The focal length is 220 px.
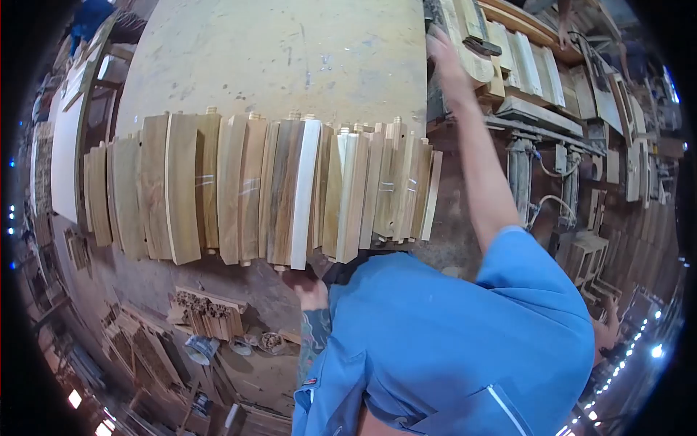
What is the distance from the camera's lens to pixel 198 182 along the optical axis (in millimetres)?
289

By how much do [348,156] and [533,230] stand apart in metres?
1.91

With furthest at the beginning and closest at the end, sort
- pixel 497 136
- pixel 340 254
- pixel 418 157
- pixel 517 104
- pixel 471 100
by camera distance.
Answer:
1. pixel 497 136
2. pixel 517 104
3. pixel 418 157
4. pixel 340 254
5. pixel 471 100

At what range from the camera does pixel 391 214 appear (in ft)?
1.36

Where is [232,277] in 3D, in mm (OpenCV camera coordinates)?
(-937, 525, 1481)

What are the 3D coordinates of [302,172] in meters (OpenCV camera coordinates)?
(-0.069, -0.050, 0.296)

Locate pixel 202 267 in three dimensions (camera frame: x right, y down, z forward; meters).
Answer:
(-1.229, 0.473, 1.465)

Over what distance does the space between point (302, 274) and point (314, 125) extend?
0.979 feet

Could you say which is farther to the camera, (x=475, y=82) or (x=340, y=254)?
(x=475, y=82)

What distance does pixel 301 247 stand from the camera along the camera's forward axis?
0.31 meters

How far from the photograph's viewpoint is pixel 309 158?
0.974 ft

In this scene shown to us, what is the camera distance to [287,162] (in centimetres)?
30.5

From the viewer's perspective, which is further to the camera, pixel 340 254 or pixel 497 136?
pixel 497 136

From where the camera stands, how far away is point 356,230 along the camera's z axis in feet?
1.29

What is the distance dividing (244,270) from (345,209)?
144.5cm

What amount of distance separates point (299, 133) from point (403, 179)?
220 mm

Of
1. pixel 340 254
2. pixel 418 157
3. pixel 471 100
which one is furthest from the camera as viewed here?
pixel 418 157

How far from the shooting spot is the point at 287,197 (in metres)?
0.31

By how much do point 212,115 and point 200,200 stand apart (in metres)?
0.14

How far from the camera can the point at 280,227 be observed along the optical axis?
1.031ft

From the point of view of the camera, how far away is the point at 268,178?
323mm

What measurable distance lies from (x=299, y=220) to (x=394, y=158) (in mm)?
205
